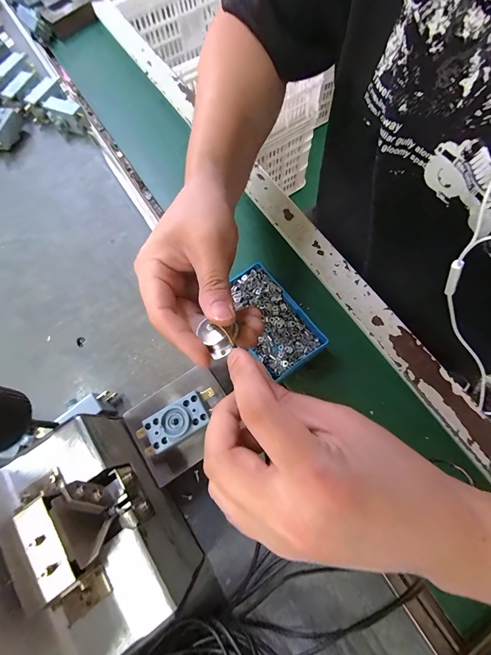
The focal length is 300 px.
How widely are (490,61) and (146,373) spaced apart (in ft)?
1.052

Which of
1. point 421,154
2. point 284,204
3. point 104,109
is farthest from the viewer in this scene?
point 104,109

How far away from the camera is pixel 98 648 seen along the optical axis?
157mm

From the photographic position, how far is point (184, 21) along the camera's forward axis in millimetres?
864

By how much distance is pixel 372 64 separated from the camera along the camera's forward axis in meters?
0.227

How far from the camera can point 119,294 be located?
0.315 metres

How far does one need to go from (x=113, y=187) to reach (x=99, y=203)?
26mm

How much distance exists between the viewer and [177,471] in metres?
0.234

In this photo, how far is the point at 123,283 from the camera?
0.318 metres

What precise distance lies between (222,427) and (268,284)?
0.194 metres

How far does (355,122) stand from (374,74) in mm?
44

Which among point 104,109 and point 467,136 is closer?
point 467,136

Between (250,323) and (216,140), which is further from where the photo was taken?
(216,140)

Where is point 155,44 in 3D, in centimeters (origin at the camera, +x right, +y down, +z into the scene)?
(-25.6, -80.7, 86.8)

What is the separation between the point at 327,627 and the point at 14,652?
189 mm

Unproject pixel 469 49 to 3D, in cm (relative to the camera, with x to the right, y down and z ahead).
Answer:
(12.7, -15.7, 17.2)

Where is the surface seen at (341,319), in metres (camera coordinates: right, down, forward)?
(0.103, -0.009, 0.327)

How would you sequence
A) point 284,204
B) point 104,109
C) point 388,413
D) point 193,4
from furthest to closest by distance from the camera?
point 193,4 → point 104,109 → point 284,204 → point 388,413

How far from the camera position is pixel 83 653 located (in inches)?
6.15

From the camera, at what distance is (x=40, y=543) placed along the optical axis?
0.505ft

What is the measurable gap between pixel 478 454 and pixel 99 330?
1.224 ft

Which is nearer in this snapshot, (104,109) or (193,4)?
(104,109)

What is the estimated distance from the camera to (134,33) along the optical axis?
2.741ft
